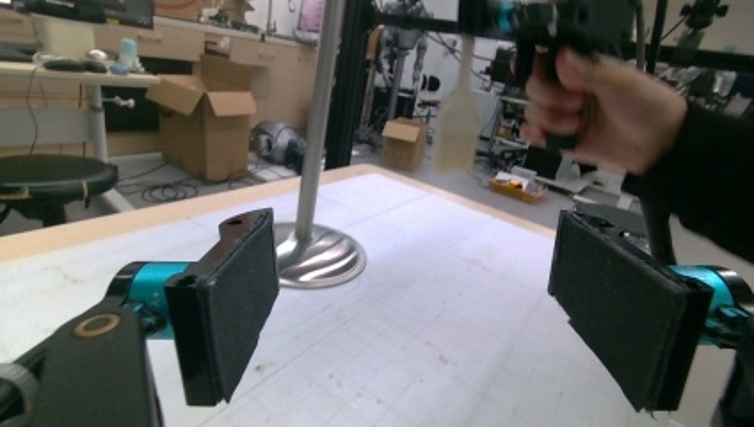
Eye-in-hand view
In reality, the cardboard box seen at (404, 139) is 33 centimeters wide.
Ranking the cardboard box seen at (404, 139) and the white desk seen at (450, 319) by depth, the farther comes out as the cardboard box.
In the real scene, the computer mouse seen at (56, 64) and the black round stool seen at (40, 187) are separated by 59 centimeters, point to point.
